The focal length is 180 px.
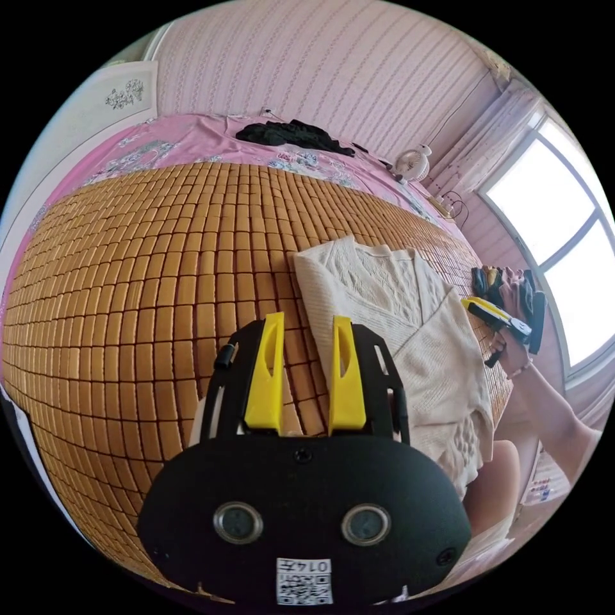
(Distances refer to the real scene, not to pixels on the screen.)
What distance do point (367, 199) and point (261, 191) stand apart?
1.189 ft

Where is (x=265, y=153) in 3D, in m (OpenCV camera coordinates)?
(-0.144, -0.524, 0.442)

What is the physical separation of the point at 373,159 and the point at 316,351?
1.387m

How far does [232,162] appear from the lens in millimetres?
359

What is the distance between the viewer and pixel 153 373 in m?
0.141

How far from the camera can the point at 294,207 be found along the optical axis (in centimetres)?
33.9

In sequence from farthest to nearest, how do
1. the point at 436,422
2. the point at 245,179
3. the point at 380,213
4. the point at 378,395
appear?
the point at 380,213 > the point at 245,179 > the point at 436,422 > the point at 378,395

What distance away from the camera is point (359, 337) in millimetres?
99

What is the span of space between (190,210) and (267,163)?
1.035 feet

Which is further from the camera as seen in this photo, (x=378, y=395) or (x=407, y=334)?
(x=407, y=334)

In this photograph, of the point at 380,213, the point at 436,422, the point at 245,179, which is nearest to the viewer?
the point at 436,422

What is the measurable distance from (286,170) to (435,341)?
578 millimetres

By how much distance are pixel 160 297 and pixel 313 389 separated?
0.215 metres

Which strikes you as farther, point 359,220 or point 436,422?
point 359,220

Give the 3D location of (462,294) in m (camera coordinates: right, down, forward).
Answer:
(0.543, -0.068, 0.504)

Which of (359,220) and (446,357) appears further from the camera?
(359,220)

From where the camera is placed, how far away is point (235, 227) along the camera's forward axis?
0.859ft

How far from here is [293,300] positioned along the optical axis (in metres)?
0.239

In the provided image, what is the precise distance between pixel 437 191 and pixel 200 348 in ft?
7.785

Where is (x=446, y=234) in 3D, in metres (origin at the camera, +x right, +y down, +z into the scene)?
(0.748, -0.430, 0.764)

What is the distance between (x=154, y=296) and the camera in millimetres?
170

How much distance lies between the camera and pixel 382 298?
28.8 centimetres

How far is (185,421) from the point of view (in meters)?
0.135
